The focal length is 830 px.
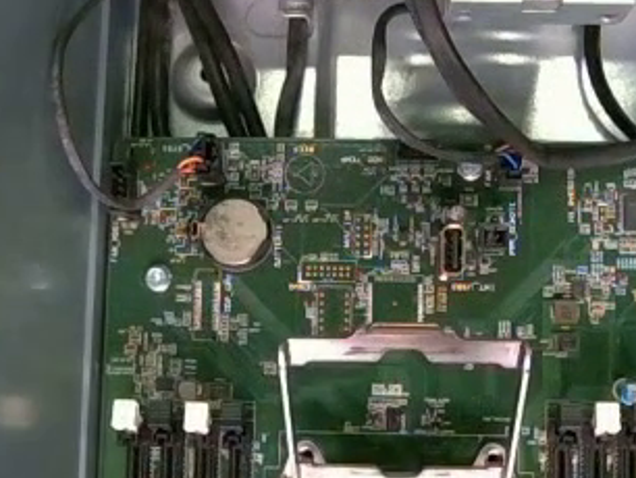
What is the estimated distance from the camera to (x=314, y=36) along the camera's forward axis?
275 millimetres

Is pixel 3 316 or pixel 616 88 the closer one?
pixel 3 316

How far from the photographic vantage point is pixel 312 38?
275 millimetres

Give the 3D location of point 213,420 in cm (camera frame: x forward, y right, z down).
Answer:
(23.5, -3.0, 5.2)

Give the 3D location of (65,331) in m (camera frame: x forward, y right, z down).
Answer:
(0.232, -0.070, 0.026)

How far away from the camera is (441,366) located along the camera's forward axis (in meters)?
0.24

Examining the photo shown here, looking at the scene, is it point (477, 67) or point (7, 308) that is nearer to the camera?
point (7, 308)

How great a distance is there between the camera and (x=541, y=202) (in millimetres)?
247

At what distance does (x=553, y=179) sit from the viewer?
247mm

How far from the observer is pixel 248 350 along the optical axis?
0.818 feet

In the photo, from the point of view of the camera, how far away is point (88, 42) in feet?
0.80

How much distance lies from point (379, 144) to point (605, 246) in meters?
0.07

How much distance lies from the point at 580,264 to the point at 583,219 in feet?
0.05

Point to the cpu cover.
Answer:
[406, 341]

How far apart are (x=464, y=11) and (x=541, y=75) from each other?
0.10 meters

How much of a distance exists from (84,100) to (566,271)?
150mm

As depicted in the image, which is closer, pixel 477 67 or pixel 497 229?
pixel 497 229

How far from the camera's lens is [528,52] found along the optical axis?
267 millimetres
